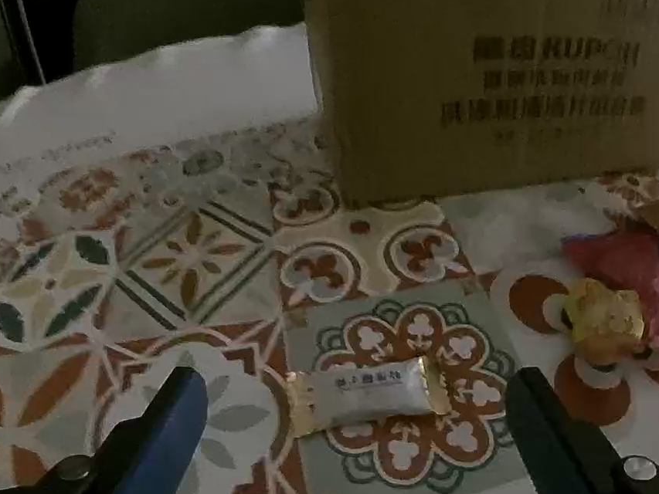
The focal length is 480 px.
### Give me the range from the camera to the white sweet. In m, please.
It's about 0.167 m away.

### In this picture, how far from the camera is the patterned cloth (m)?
Somewhere near 0.226 m.

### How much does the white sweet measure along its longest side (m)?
Looks like 0.060 m.

